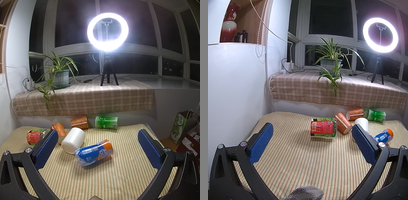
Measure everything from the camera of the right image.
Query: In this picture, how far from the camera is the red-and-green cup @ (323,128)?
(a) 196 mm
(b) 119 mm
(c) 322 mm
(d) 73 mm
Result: (c) 322 mm
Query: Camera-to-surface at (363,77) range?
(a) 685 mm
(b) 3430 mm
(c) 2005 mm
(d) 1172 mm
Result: (a) 685 mm
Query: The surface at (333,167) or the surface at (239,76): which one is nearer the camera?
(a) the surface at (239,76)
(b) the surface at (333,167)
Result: (b) the surface at (333,167)
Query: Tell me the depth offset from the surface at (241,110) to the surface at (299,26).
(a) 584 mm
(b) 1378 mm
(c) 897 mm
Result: (a) 584 mm
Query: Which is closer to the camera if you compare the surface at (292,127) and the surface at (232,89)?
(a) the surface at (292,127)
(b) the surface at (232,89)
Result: (b) the surface at (232,89)
